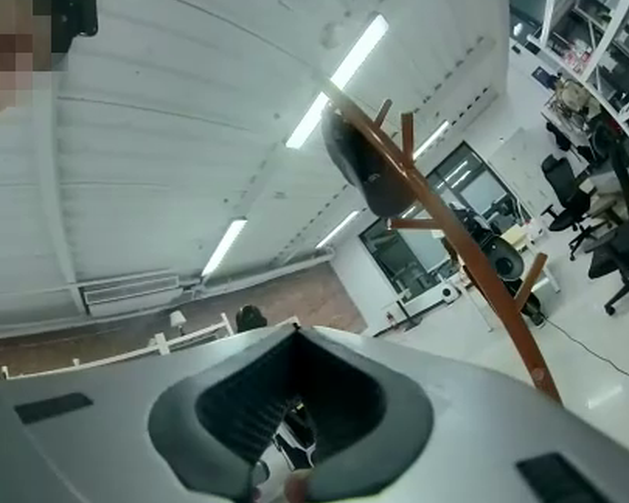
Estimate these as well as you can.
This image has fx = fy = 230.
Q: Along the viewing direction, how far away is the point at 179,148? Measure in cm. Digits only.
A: 158.2
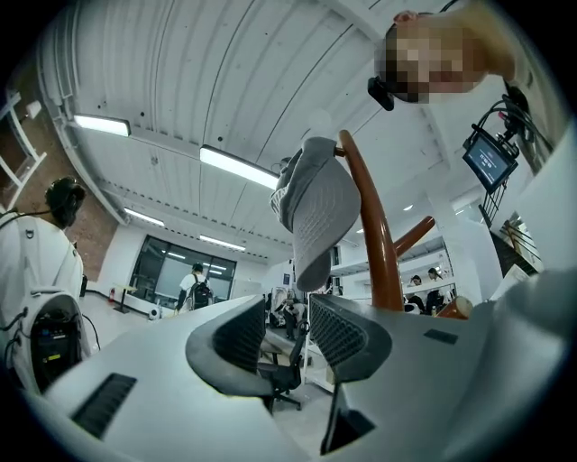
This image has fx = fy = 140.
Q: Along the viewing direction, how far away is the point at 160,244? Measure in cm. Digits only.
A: 368.2
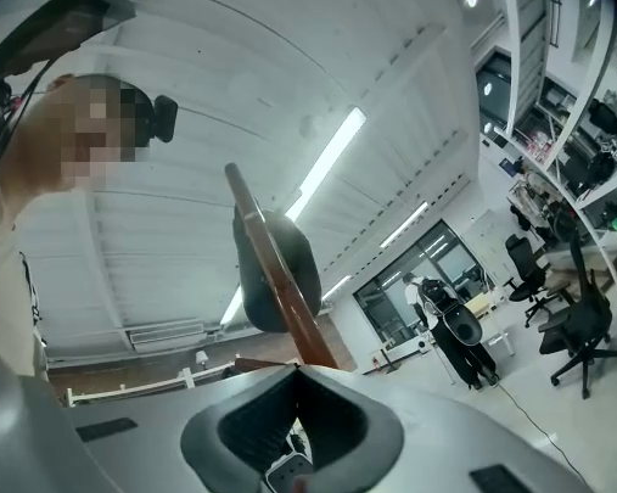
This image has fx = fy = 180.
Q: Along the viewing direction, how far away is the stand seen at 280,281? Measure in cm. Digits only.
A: 20.3
